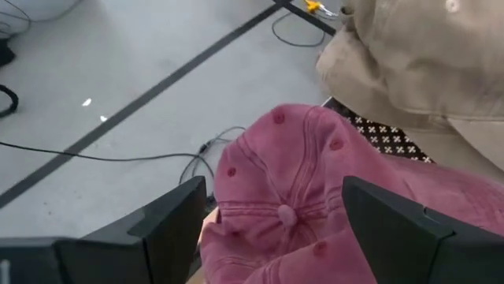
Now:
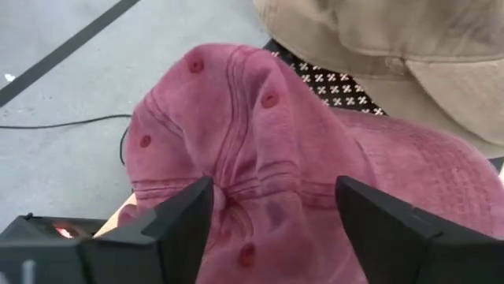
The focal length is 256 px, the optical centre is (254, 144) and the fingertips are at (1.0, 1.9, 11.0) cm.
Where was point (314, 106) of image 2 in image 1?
[368, 151]
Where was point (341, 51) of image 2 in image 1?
[391, 110]
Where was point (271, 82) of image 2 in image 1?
[337, 132]
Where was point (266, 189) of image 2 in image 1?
[333, 205]
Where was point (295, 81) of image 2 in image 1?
[354, 133]
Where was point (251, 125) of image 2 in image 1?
[320, 162]
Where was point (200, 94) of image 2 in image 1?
[281, 138]
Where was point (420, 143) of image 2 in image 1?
[464, 187]
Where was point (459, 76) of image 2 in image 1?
[498, 132]
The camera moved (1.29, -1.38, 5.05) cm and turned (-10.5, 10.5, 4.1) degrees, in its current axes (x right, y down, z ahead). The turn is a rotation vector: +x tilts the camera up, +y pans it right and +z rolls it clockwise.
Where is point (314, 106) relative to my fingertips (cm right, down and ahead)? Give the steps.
Match in image 1: (368, 151)
Lens distortion: small
Corrected for the turn = (368, 151) rotated by (10.5, -10.5, -4.1) degrees = (315, 98)
Parallax in y = 98 − 106 = -8 px, too small to triangulate
Depth by eye ≈ 12.3 cm
Right of the camera = (x − centre x) × depth / focal length = (314 − 254) × 12.3 / 256 = 2.9 cm
Down from the camera = (y − centre y) × depth / focal length = (106 − 144) × 12.3 / 256 = -1.8 cm
From the fingertips = (right, down, depth) − fingertips = (2.9, -1.8, 12.3) − (1.0, 1.9, 11.0) = (1.9, -3.7, 1.3) cm
Between the fingers? no
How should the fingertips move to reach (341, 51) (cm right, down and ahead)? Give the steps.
Match in image 1: (391, 110)
Lens distortion: small
Corrected for the turn = (391, 110) rotated by (10.5, -10.5, -4.1) degrees = (336, 57)
Parallax in y = 57 − 51 = 6 px, too small to triangulate
Depth by eye ≈ 17.8 cm
Right of the camera = (x − centre x) × depth / focal length = (341 − 254) × 17.8 / 256 = 6.0 cm
Down from the camera = (y − centre y) × depth / focal length = (51 − 144) × 17.8 / 256 = -6.5 cm
From the fingertips = (right, down, depth) − fingertips = (6.0, -6.5, 17.8) − (1.0, 1.9, 11.0) = (5.0, -8.4, 6.8) cm
Between the fingers? no
